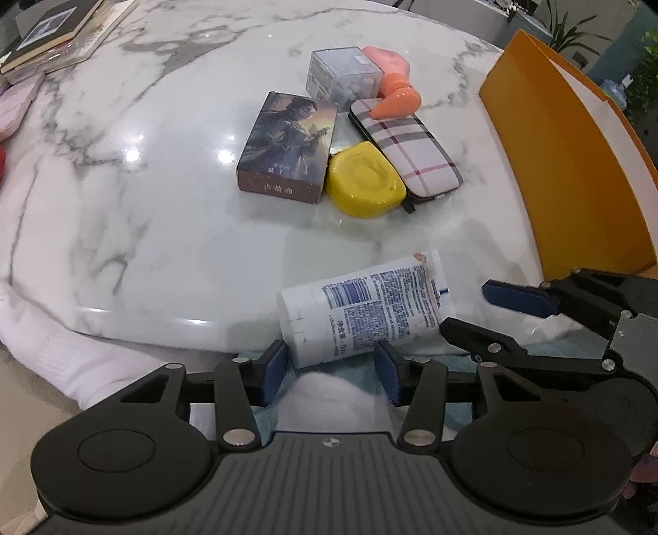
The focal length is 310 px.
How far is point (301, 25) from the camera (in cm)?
28.7
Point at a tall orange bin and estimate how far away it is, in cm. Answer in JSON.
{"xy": [567, 172], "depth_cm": 18.5}
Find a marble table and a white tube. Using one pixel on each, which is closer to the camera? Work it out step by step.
Marble table: pixel (165, 229), depth ≈ 17.2 cm
White tube: pixel (370, 305), depth ≈ 14.8 cm
Depths: 14.8 < 17.2
Answer: white tube
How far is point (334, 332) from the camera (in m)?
0.14
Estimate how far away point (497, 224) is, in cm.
22.6
